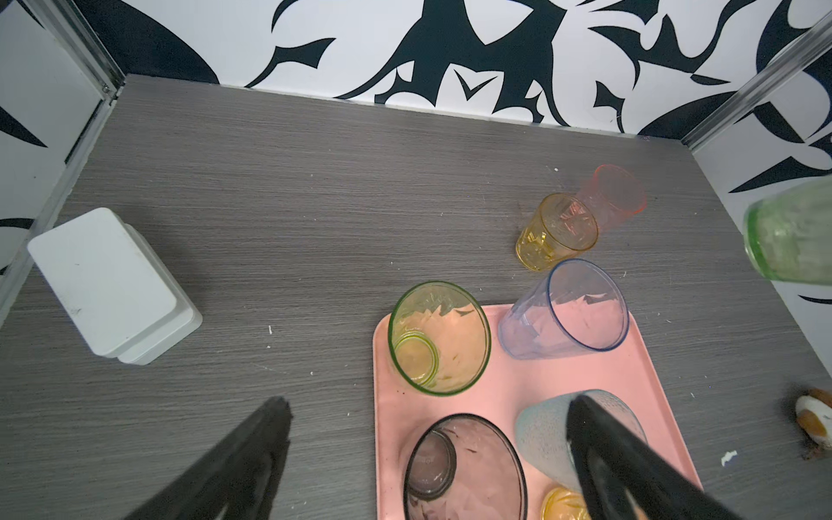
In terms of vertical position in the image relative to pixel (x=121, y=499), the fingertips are further up.
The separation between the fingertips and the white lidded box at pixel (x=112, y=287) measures 13.4 inches.
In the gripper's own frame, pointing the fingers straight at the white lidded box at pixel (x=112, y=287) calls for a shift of 11.4 inches to the left and 2.6 inches down.
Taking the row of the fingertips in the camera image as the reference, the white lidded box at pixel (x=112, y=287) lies above it.
